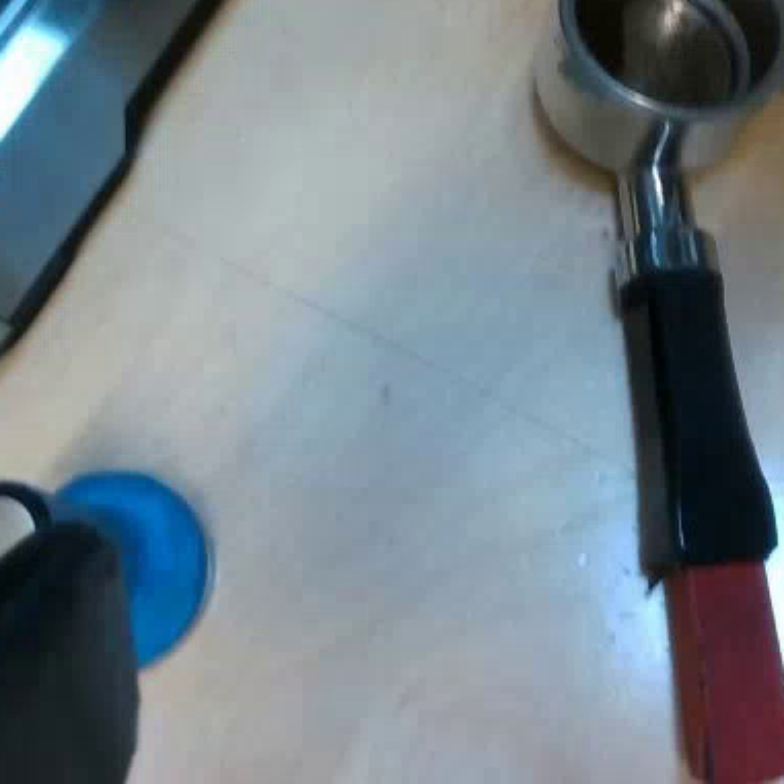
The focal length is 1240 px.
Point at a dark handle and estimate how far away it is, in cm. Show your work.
Pixel: (706, 505)
Opposite edges: (665, 273), (712, 561)
Size in pixels = √((712 - 665)² + (561 - 273)²) = 292 px
Real size ≈ 7.0 cm
Distance = focal length × real size / size in pixels = 1240 × 7.0 / 292 = 29.7 cm
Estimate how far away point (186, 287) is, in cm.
34.8
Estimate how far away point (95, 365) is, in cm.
34.5
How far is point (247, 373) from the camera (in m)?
0.338
